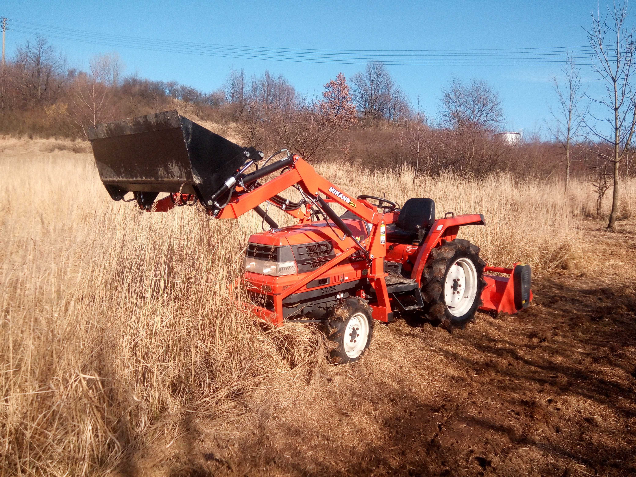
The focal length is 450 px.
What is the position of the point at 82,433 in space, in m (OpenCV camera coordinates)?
(-1.25, 1.03, 2.37)

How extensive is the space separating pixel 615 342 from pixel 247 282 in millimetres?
3560

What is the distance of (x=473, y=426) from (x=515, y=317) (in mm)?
2589

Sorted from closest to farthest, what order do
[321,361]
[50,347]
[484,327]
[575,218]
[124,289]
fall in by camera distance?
[50,347], [124,289], [321,361], [484,327], [575,218]

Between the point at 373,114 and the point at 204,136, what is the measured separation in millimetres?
29989

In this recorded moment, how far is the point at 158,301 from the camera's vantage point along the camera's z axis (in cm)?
317

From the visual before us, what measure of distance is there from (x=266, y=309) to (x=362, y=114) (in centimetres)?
2915

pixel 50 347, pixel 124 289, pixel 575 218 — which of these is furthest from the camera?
pixel 575 218

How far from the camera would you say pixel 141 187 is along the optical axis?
3.15 m

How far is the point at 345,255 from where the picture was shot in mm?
3832

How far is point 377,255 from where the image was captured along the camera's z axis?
13.3ft

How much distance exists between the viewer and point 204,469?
2.43 m

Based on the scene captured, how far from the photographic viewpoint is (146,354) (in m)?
2.97

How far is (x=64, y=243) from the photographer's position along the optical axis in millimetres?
2869

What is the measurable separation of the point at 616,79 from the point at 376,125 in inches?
758

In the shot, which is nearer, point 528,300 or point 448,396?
point 448,396

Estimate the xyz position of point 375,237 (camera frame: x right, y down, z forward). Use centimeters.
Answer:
(52, -1, 404)

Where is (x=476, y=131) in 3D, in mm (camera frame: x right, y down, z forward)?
(5712, -3851, 16156)

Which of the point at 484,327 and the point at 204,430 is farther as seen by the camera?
the point at 484,327

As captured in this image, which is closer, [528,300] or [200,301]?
[200,301]

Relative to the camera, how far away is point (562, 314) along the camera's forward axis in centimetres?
520

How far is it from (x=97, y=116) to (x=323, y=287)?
305 inches

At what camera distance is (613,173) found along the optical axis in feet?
38.8
